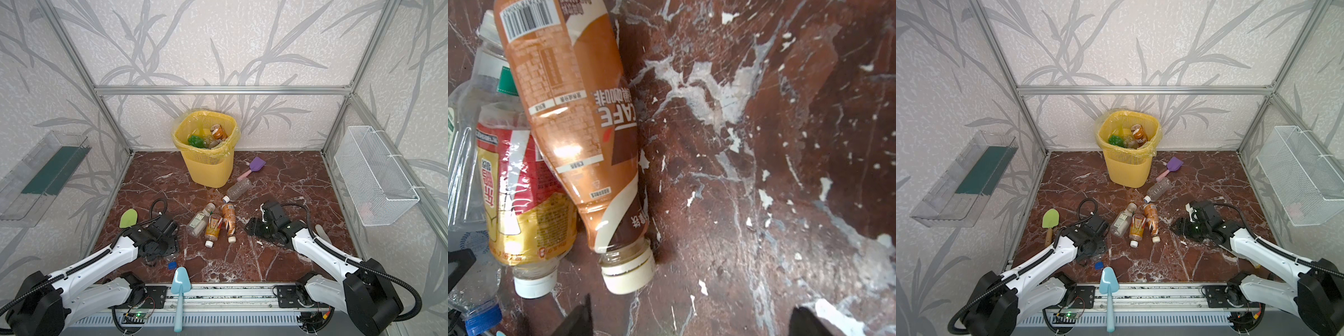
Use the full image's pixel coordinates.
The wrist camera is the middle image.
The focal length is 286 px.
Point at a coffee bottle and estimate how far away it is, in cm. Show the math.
Location: (573, 111)
Edges: (539, 147), (635, 117)
Size in pixels = √((635 − 539)² + (147 − 117)²) = 101 px
True size ≈ 5.2 cm
Distance from the camera = focal length × true size / size in pixels = 286 × 5.2 / 101 = 14.7 cm
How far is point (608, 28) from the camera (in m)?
0.159
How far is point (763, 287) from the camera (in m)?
0.150
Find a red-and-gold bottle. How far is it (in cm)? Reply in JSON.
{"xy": [524, 190], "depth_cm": 18.2}
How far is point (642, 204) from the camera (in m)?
0.193
